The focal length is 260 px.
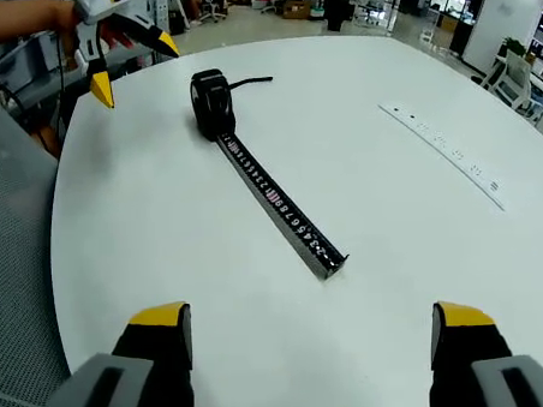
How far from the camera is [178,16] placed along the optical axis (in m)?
3.068

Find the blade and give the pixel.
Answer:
[281, 204]

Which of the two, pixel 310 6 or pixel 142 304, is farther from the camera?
pixel 310 6

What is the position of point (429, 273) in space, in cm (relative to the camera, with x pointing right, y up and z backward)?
(16.0, -7.6, -21.9)

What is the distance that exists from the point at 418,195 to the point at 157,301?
1.049 ft

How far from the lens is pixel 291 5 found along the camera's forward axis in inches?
142.11

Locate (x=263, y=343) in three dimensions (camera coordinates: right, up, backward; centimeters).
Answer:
(-1.0, -11.5, -18.7)

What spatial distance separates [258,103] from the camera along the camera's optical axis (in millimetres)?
406

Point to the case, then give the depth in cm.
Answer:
(213,95), 30.1 cm

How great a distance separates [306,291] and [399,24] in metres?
6.039

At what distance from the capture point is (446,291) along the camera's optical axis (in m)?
0.205

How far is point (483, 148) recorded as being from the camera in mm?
361

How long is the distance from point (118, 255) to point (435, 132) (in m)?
0.514

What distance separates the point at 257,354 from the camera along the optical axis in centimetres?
18.1

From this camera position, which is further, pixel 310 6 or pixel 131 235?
pixel 310 6

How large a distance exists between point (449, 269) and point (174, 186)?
12.91 inches

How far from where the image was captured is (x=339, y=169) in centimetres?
30.9

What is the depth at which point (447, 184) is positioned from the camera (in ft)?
0.975

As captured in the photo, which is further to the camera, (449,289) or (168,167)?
(168,167)
